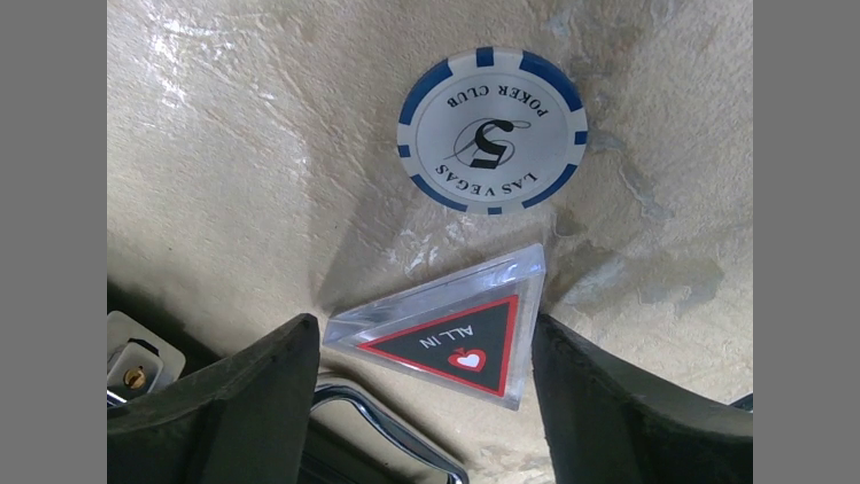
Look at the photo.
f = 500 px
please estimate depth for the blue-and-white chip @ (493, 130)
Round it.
Around 10 cm.
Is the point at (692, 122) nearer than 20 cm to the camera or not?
Yes.
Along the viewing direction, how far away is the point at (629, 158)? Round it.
Around 11 cm.
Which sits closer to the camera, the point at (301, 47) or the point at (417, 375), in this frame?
The point at (301, 47).
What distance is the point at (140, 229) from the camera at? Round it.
Around 14 cm.
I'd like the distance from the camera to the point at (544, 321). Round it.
Around 14 cm.
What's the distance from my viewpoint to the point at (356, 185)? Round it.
Around 12 cm.
